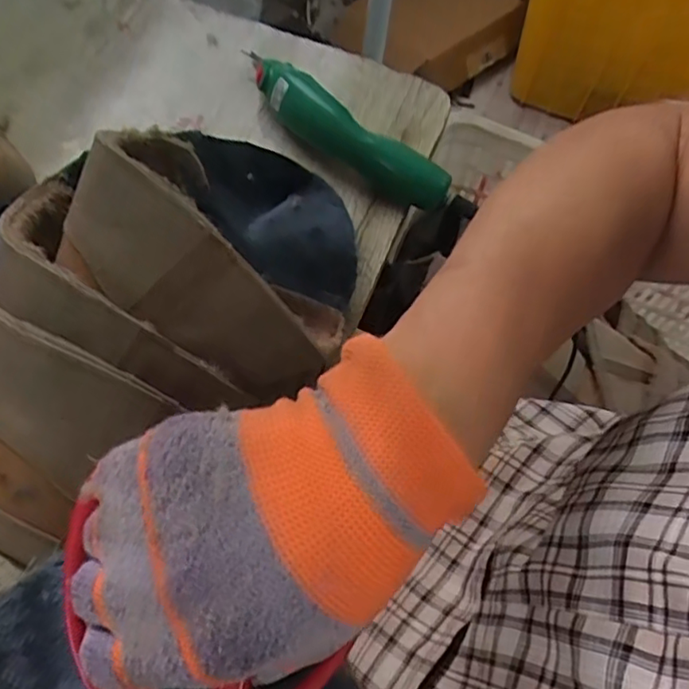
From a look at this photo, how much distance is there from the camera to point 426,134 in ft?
1.935

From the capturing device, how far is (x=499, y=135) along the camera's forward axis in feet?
2.842

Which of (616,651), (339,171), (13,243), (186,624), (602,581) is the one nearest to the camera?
(186,624)

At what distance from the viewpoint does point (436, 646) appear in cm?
32.0

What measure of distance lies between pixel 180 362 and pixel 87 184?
109mm

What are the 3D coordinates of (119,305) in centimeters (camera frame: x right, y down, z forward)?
(-11.9, -2.1, 32.4)

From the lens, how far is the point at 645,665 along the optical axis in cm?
19.3

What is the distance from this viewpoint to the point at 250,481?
179 mm

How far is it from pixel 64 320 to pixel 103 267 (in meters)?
0.037

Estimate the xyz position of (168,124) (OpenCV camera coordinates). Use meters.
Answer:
(-0.163, -0.203, 0.566)

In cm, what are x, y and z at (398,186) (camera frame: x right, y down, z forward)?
(4.7, -13.5, 52.6)

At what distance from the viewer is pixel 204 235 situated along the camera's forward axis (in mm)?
334

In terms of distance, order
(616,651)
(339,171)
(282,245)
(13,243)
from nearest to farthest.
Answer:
(616,651) → (13,243) → (282,245) → (339,171)

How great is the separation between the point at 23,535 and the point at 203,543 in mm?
182

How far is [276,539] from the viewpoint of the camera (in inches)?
6.93

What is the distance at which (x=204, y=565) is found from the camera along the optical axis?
0.563ft

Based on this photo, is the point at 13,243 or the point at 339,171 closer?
the point at 13,243

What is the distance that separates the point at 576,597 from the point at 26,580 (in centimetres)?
22.5

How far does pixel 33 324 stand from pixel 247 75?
0.400 metres

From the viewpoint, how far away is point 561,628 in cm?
23.6

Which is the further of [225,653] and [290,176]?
[290,176]

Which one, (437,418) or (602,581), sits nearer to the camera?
(437,418)

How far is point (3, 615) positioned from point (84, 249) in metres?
0.179
